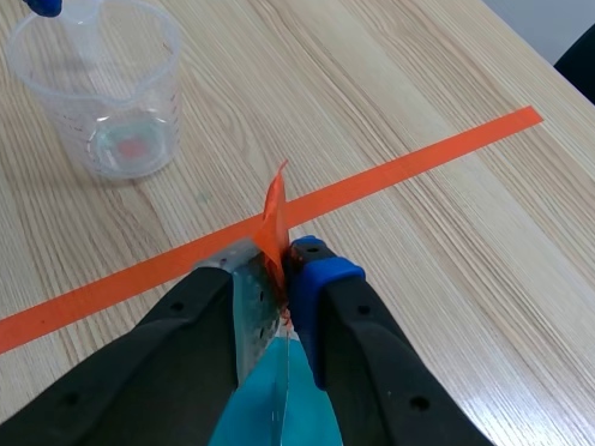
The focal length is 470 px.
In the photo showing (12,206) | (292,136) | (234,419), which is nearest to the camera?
(234,419)

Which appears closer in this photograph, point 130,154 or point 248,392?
point 248,392

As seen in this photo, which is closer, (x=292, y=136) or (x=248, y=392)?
(x=248, y=392)

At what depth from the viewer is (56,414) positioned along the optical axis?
0.203 ft

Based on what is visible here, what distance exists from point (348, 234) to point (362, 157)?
0.072m

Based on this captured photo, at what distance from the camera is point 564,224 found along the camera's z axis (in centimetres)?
35.2

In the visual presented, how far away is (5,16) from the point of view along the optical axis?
41.7 centimetres

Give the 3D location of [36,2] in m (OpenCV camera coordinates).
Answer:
(-0.104, -0.088, 0.197)

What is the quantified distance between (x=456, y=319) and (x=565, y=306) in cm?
8.4

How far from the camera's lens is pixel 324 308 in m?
0.101

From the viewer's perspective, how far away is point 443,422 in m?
0.060

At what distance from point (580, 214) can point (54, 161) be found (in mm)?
398

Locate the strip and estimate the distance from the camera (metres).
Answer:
(274, 236), 0.114 metres

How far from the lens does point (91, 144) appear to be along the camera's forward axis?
0.297 meters

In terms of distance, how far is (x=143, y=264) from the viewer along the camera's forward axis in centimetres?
30.7

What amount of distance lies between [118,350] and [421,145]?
1.123ft

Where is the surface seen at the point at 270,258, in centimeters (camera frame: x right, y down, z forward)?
(-0.6, 0.9, 11.5)

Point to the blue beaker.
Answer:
(269, 435)

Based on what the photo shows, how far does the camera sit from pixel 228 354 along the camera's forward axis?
0.103 metres
